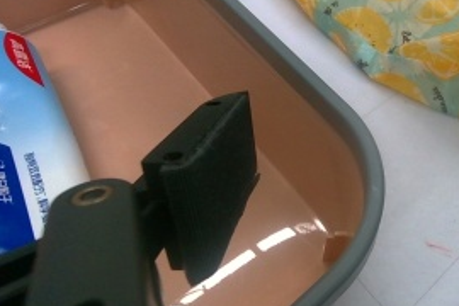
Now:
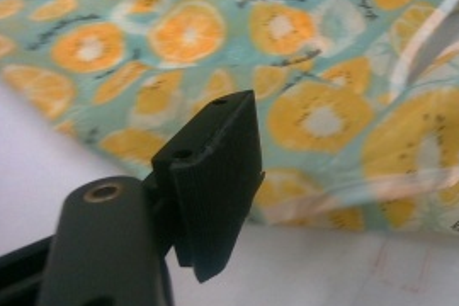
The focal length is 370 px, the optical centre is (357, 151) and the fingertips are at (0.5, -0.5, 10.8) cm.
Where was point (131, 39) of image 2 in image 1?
out of view
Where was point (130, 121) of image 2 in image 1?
[369, 2]
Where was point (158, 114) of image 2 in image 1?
[392, 3]
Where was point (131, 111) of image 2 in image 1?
out of view
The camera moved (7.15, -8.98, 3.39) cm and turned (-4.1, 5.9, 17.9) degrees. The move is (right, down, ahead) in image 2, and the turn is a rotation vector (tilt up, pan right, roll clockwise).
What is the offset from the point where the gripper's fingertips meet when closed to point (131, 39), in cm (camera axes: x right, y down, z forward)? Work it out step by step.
In image 1: out of view, so can't triangulate
Depth ≈ 23.8 cm
Right of the camera ≈ -14.7 cm
Down from the camera ≈ -7.3 cm
Offset = (right, down, depth) - fingertips = (-14.7, -7.3, 23.8) - (0.5, -0.5, 10.8) = (-15.2, -6.8, 13.0) cm
Would the fingertips close on that exact spot? no
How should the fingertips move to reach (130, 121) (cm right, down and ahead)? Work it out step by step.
In image 1: (369, 2)
Lens distortion: small
Corrected for the turn = (369, 2) rotated by (4.1, -5.9, -17.9) degrees = (279, -21)
Disparity in x = 279 - 130 = 149 px
Pixels from centre = 279 - 357 = -78 px
Depth = (focal length · move right - pixels from centre · move ahead) / disparity = (370 · 7.15 - (-78) · 3.39) / 149 = (2645.5 - (-264.42)) / 149 = 2909.92 / 149 = 19.5 cm
Right of the camera = (x - centre x) · depth / focal length = (130 - 357) · 19.5 / 370 = -12.0 cm
Down from the camera = (y - centre y) · depth / focal length = (121 - 151) · 19.5 / 370 = -1.6 cm
Offset = (right, down, depth) - fingertips = (-12.0, -1.6, 19.5) - (0.5, -0.5, 10.8) = (-12.5, -1.1, 8.7) cm
Would the fingertips close on that exact spot? no
